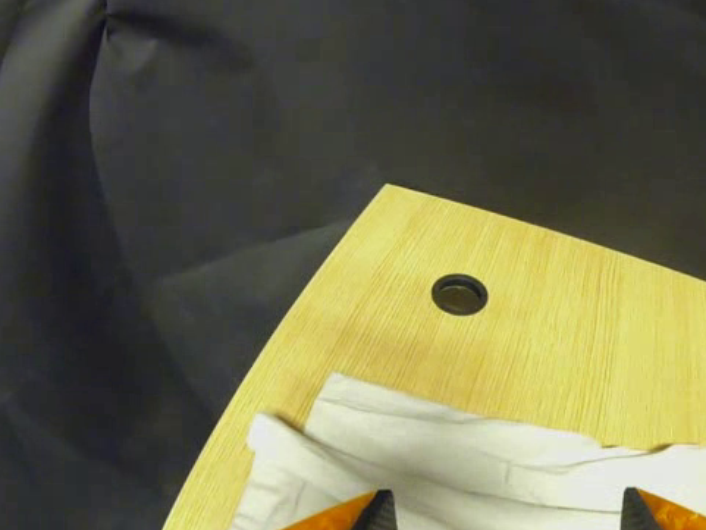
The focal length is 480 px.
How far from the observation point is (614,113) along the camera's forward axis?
14.88 inches

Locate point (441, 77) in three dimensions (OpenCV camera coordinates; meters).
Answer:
(0.075, -0.218, 0.440)

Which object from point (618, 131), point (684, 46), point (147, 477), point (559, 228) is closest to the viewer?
point (684, 46)

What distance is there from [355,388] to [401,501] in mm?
114

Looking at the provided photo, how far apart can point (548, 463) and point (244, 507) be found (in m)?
0.239

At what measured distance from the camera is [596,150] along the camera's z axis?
42.3 centimetres

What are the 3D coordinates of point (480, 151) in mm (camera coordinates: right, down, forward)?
(134, -145, 496)

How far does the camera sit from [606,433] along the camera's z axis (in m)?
0.329

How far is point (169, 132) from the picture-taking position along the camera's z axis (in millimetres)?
518

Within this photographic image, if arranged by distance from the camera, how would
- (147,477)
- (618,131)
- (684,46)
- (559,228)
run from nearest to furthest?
(684,46)
(618,131)
(559,228)
(147,477)

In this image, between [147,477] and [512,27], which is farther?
[147,477]

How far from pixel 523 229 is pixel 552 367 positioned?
221mm

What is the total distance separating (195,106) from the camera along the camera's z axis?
496 millimetres

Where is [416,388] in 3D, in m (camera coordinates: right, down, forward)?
(0.050, 0.117, 0.380)

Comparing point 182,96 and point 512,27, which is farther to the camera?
point 182,96

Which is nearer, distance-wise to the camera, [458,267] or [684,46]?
[684,46]

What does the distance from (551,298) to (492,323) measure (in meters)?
0.079

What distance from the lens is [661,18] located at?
27.3 cm

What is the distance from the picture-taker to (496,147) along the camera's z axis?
1.582 feet

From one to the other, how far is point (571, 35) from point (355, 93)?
9.28 inches

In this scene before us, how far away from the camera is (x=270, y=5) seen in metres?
0.414

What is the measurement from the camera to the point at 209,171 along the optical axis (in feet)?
1.820

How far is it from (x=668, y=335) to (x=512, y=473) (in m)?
0.259
